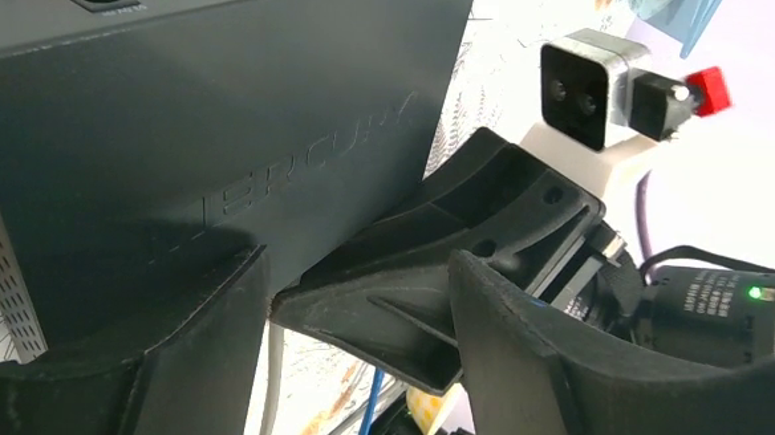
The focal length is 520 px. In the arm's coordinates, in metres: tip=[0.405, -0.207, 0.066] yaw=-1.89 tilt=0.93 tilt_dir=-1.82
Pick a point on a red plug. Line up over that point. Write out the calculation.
Red plug: pixel (709, 78)
Spot straight below the gripper: (294, 220)
Gap right in the picture ≈ 0.146 m
Gap up in the picture ≈ 0.007 m
Picture right, in the arm's axes = (cos(yaw), sin(yaw)) = (cos(-1.89), sin(-1.89)) = (-0.314, -0.949)
Picture up, in the arm's axes = (-sin(yaw), cos(yaw)) = (0.949, -0.314)
Move = gap right · picture right + gap up · picture up = 0.146 · (-0.314, -0.949) + 0.007 · (0.949, -0.314) = (-0.039, -0.141) m
Target = tip + move = (0.405, -0.207) + (-0.039, -0.141) = (0.366, -0.348) m
Length of the move = √((-0.039)² + (-0.141)²) = 0.146 m
Already lined up (within 0.02 m)? 0.146 ≥ 0.02, so no
